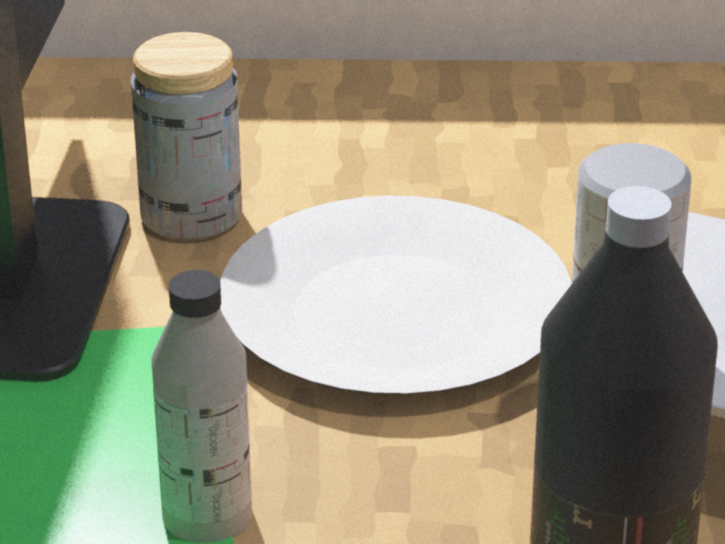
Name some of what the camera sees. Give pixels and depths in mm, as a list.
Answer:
- plate [393,293]: 1517 mm

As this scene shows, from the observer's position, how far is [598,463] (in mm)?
1066

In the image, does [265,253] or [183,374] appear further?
[265,253]

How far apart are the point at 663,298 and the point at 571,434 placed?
0.277ft

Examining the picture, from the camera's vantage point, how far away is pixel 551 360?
1059 millimetres

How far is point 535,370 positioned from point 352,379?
0.127 metres

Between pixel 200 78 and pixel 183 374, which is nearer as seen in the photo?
pixel 183 374

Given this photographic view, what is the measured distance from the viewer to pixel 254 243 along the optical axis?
1.540 metres

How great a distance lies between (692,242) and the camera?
4.660 ft

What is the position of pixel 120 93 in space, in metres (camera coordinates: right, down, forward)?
(-0.198, -0.146, 1.772)

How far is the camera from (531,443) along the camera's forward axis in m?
1.380

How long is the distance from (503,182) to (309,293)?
0.215 metres

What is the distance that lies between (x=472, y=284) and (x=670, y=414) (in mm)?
486

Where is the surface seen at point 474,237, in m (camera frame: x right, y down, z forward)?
(0.081, -0.025, 1.560)

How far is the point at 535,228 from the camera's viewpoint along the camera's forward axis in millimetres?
1596

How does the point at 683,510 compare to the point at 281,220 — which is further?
the point at 281,220

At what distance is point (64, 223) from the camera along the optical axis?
5.194 ft

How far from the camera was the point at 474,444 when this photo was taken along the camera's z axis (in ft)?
4.527
